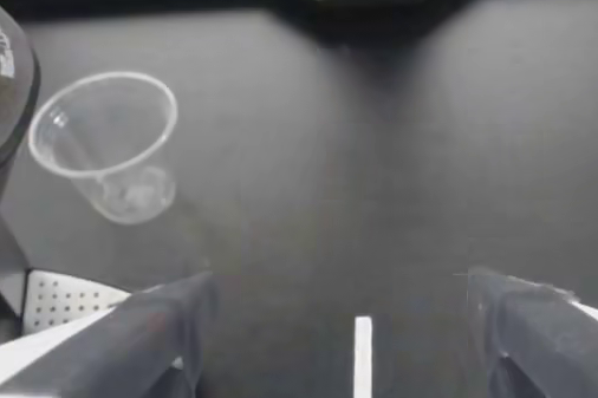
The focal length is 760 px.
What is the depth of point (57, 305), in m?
0.442
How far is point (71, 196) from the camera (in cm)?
52.8
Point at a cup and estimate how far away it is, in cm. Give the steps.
Location: (99, 135)
Opposite edges: (100, 213), (104, 73)
Size in the image = √((104 - 100)² + (213 - 73)²) = 140 px
Real size ≈ 9.2 cm
Distance from the camera = focal length × real size / size in the image = 760 × 9.2 / 140 = 49.9 cm
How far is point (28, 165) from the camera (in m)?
0.549
